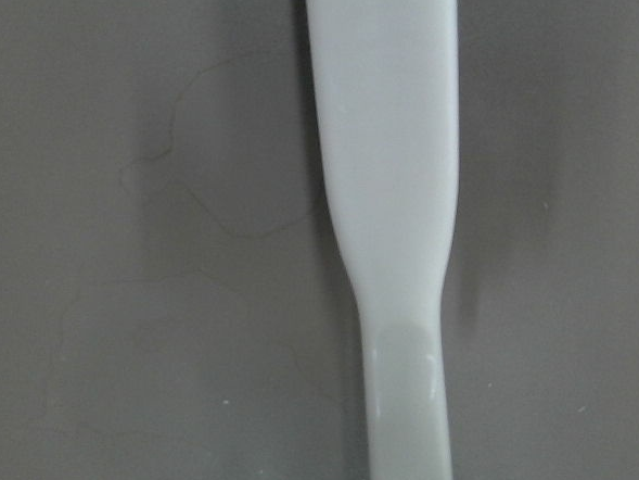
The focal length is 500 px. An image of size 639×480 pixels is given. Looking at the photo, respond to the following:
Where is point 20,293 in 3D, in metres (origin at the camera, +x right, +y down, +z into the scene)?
(-0.124, 0.022, 0.209)

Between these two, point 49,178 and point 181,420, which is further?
point 181,420

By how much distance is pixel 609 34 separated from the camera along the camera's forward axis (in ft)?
0.580

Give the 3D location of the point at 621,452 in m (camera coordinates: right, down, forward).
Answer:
(0.132, 0.093, 0.218)

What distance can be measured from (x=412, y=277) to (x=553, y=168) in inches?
3.41

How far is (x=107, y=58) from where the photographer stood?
0.605ft

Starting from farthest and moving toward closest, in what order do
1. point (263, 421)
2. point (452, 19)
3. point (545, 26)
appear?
point (263, 421) > point (545, 26) > point (452, 19)

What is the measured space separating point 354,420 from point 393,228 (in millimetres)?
113

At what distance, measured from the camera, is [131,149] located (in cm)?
19.3

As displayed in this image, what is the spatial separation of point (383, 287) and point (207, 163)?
0.294 feet

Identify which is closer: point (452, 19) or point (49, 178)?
point (452, 19)

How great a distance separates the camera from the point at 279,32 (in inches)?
7.10

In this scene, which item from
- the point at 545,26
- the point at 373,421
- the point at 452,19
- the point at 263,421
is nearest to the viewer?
the point at 452,19

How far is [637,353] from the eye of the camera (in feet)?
0.679

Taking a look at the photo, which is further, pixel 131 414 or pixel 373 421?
pixel 131 414

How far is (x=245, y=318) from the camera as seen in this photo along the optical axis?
20.9cm

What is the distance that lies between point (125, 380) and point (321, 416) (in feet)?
0.282

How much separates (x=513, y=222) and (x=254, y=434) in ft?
0.466

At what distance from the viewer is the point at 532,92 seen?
183mm

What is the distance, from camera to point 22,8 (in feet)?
0.594

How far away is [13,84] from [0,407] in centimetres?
13.9

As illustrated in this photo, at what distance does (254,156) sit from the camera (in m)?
0.192

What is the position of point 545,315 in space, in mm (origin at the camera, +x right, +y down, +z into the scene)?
(92, 31, 204)
